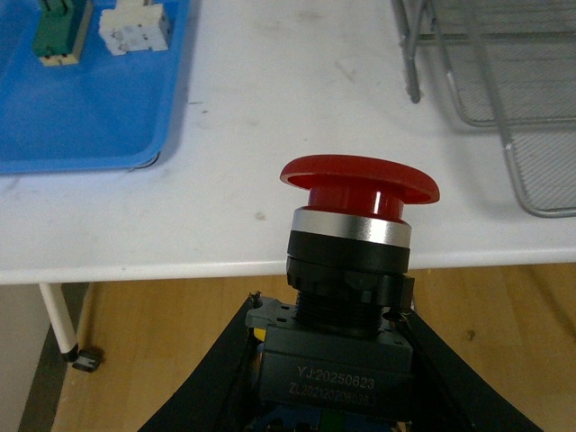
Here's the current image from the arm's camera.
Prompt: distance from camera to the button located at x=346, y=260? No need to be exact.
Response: Approximately 3 inches

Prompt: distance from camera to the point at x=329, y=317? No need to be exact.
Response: Approximately 3 inches

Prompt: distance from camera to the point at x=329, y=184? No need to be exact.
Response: Approximately 3 inches

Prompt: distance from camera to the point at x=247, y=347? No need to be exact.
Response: Approximately 3 inches

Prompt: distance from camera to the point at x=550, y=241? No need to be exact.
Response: Approximately 13 inches

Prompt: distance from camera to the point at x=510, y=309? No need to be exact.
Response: Approximately 42 inches

